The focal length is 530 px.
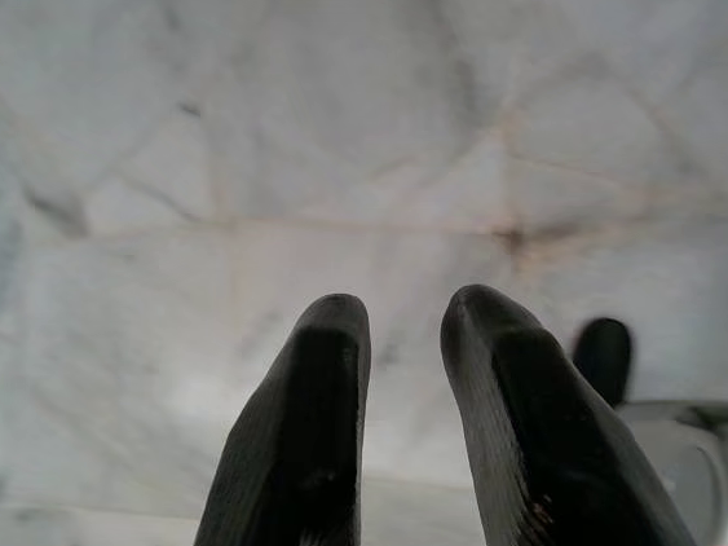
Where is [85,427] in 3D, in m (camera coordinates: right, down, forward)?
(-0.446, 0.248, 0.841)

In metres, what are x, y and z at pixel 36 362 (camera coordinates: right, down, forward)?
(-0.533, 0.147, 0.856)

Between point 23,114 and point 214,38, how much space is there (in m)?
0.34

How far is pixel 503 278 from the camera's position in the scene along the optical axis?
0.68 m

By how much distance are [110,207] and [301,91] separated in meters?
0.36

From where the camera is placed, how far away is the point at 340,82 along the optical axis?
2.577 ft

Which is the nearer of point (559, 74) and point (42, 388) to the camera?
point (559, 74)

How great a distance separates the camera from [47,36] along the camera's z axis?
33.92 inches

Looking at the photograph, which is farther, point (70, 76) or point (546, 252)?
point (70, 76)

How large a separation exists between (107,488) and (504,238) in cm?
72.3

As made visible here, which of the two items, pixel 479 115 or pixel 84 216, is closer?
pixel 479 115

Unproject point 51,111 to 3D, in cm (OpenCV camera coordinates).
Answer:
(-51.1, -26.3, 85.9)

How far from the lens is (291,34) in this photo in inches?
32.24

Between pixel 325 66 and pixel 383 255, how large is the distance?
31.4 cm

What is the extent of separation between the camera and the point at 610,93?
665 millimetres

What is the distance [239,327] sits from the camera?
781 millimetres

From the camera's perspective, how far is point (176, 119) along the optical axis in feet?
2.73

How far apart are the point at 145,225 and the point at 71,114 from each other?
0.743 feet

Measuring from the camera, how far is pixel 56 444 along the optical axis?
85.0 centimetres

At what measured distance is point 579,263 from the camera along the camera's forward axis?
66.6 cm

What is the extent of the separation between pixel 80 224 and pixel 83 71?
24.8cm
